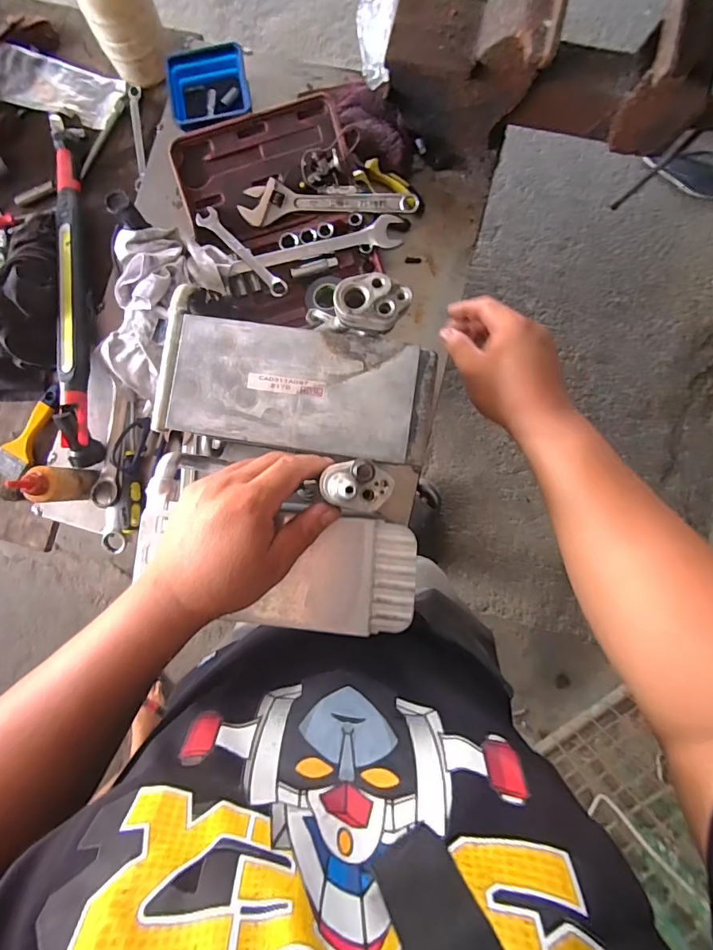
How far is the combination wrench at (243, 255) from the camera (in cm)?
62.3
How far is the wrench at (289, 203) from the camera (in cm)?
62.9
